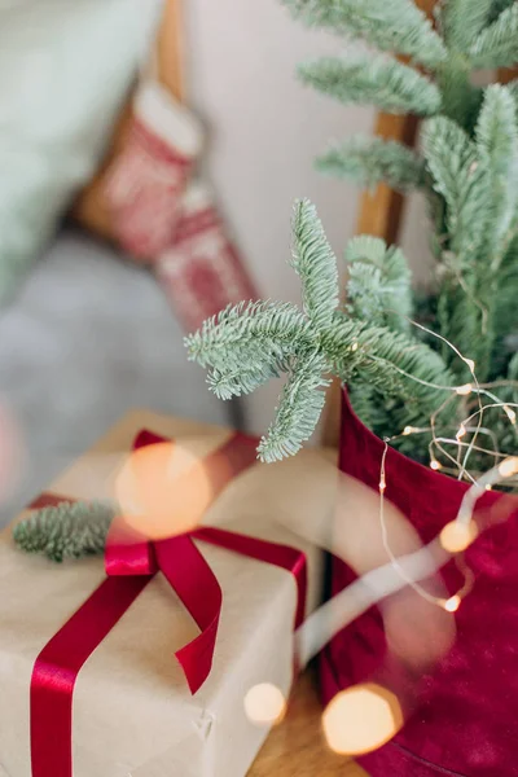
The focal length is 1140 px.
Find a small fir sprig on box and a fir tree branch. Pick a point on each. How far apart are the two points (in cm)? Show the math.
Small fir sprig on box: at (66, 530), depth ≈ 81.5 cm
Fir tree branch: at (459, 184), depth ≈ 74.5 cm
Difference across the image ≈ 35.7 cm
Depth difference = 81.5 - 74.5 = 7.0 cm
Straight-line distance = sqrt(difference across the image^2 + depth difference^2) = sqrt(35.7^2 + 7.0^2) = 36.4 cm
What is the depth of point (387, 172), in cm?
82.2
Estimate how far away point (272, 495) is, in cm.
88.5
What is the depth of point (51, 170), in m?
1.114
